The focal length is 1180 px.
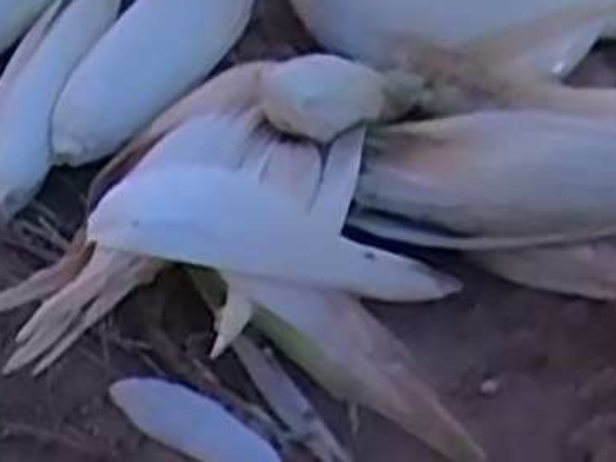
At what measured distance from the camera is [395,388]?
2.088ft

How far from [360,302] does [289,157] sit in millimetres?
92

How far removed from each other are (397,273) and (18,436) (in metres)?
0.22

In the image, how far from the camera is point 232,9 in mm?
722

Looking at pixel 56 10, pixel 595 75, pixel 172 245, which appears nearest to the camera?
pixel 172 245

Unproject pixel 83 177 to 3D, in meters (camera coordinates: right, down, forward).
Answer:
(-0.138, -0.033, 0.718)

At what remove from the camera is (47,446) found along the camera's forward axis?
624mm

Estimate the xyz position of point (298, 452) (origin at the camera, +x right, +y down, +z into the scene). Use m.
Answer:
(-0.006, 0.118, 0.634)

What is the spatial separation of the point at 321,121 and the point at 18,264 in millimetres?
193

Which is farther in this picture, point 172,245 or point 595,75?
point 595,75

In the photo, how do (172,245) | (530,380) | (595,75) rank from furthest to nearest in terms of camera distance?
(595,75) → (530,380) → (172,245)

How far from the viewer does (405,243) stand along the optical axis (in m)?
0.70

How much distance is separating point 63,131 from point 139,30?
0.254 ft

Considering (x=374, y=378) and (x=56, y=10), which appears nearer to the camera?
(x=374, y=378)

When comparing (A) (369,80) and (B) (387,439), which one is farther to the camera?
(A) (369,80)

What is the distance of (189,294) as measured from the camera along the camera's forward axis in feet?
2.19

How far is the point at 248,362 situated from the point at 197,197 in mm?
111

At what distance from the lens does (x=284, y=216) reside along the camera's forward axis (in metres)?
0.62

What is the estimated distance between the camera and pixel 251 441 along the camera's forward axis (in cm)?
61.6

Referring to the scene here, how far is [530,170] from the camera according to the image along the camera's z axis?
2.190 ft

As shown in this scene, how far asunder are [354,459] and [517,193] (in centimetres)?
17.2

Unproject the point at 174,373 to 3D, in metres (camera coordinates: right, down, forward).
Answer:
(-0.073, 0.078, 0.643)

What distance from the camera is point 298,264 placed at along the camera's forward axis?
24.25 inches
